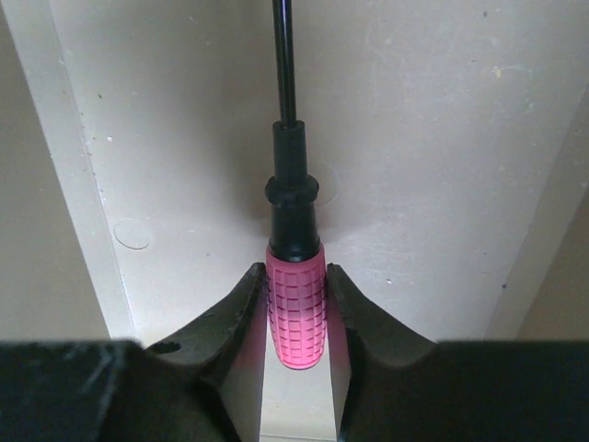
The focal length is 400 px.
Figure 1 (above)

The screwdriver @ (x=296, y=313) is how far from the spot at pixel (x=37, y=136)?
Approx. 10.6 cm.
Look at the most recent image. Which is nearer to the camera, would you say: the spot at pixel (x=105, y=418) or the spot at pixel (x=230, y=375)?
The spot at pixel (x=105, y=418).
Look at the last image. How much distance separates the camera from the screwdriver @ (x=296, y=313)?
Approx. 13.4 cm.
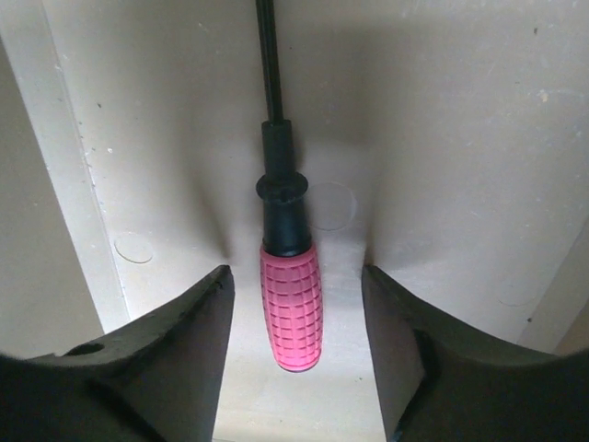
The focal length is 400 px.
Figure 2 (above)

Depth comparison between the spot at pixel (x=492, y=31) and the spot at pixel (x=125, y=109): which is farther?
The spot at pixel (x=125, y=109).
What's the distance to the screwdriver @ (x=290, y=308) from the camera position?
Approx. 13.8 cm.
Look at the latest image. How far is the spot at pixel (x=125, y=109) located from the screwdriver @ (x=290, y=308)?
Approx. 8.4 cm.
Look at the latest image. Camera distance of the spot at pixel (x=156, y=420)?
Approx. 7.0 cm.
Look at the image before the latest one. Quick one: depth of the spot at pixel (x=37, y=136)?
Approx. 13.4 cm.
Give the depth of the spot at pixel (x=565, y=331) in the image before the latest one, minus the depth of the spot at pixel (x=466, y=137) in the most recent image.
2.6 cm.
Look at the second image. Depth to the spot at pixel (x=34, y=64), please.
Approx. 11.5 cm.
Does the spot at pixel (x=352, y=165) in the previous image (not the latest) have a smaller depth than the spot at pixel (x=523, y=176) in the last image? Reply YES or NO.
NO.
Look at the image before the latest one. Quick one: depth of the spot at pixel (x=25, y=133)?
Approx. 12.9 cm.
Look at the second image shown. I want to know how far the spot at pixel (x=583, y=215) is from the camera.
Approx. 12.5 cm.
